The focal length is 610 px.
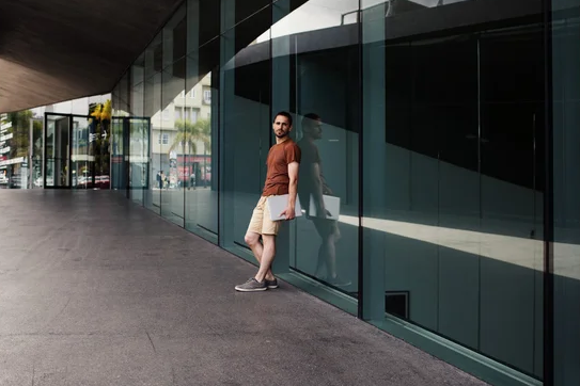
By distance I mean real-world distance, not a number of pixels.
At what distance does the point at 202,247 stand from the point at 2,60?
62.8 feet

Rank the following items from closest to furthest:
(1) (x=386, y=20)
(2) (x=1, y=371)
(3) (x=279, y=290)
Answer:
(2) (x=1, y=371) → (1) (x=386, y=20) → (3) (x=279, y=290)

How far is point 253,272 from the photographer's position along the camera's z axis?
724 centimetres

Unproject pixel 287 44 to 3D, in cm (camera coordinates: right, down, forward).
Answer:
(-3, -176, 720)

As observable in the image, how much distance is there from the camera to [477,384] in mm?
3454

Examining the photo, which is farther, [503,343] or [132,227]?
[132,227]

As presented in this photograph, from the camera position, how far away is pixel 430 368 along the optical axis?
12.2 ft

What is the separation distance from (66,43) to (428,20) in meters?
16.4

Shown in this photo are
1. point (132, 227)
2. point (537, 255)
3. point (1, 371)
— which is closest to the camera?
point (1, 371)

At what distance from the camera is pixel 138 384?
3369 millimetres

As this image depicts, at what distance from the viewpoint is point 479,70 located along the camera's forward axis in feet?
35.7

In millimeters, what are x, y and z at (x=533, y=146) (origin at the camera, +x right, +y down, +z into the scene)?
(4269, -814, 10707)

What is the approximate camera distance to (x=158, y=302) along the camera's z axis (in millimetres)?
5509

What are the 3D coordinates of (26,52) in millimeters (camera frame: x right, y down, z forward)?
(-9560, -5089, 22085)

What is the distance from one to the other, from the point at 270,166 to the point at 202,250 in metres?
3.58

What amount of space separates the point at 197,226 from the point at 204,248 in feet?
7.67

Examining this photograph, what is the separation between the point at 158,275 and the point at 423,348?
3.64 metres

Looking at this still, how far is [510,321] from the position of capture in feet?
22.2

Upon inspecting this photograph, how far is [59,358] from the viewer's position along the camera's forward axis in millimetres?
3793

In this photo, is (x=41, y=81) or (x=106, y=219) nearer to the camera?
(x=106, y=219)

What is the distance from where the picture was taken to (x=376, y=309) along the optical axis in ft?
16.5

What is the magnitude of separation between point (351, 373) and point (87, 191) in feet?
90.3

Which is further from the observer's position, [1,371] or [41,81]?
[41,81]
